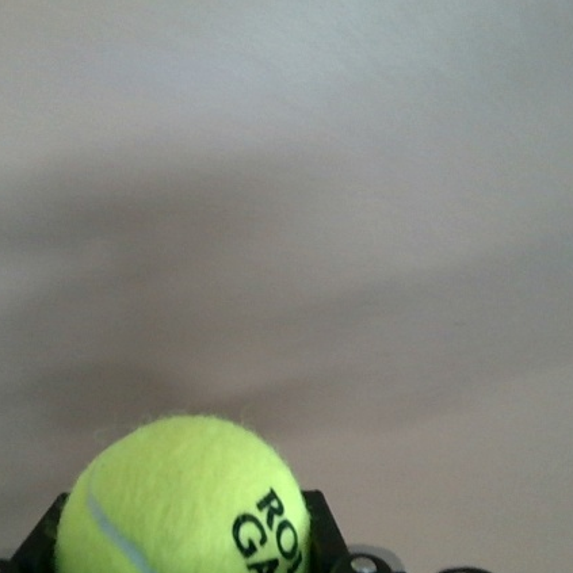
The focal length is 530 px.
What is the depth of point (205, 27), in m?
0.176
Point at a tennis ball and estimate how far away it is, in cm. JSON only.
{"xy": [182, 549], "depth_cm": 11.8}
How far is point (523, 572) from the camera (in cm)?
26.4
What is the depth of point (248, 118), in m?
0.187
